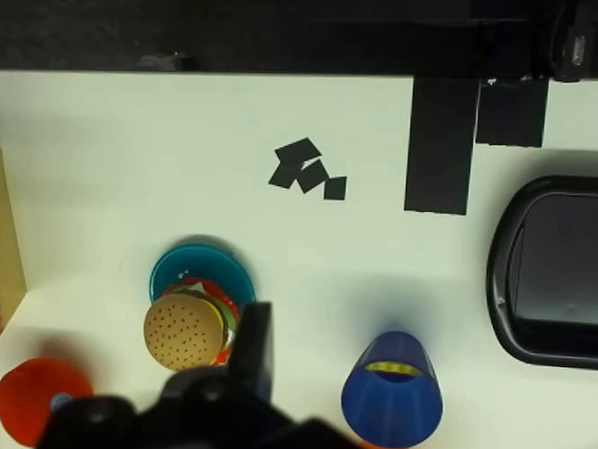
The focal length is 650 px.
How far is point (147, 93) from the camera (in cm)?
55.4
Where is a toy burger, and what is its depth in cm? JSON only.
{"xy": [183, 332], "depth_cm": 54.1}
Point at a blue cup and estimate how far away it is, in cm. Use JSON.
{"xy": [393, 409], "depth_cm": 55.1}
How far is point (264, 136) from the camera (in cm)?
54.7
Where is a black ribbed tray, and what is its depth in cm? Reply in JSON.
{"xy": [585, 263], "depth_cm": 52.3}
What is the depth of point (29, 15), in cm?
137.2
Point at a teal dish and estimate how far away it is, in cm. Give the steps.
Position in the image: (206, 263)
Opposite edges: (153, 268), (252, 280)
Apparent span = sqrt((252 - 153)^2 + (280 - 268)^2) = 100 px
Actual span: about 9.2 cm
Depth = focal length * actual span / apparent span = 650 * 9.2 / 100 = 59.8 cm
